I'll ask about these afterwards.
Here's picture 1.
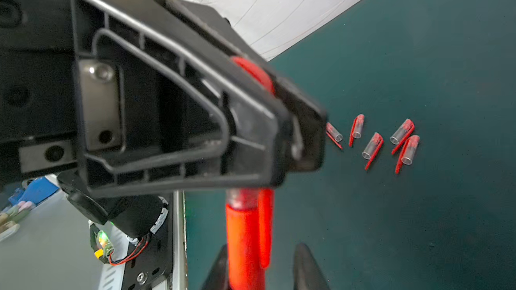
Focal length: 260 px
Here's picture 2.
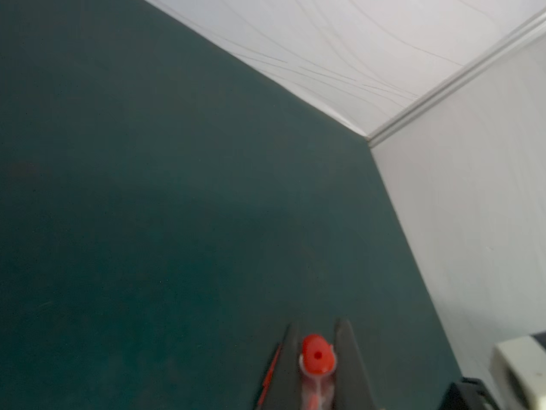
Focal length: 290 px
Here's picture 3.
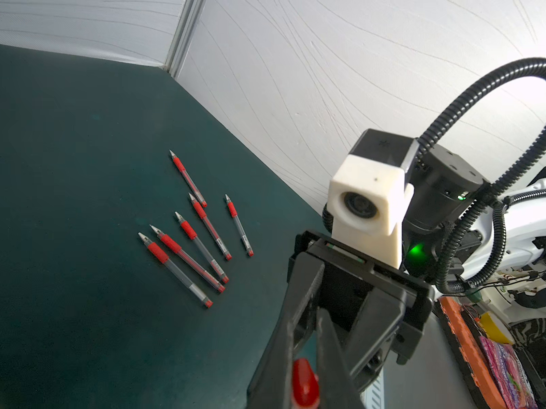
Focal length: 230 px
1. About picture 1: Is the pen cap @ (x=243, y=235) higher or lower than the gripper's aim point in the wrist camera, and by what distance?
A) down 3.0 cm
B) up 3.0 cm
B)
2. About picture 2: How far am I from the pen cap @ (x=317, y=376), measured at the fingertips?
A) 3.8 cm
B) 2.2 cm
B)
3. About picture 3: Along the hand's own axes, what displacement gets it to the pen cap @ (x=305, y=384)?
right 0.1 cm, then down 0.3 cm, then back 1.8 cm
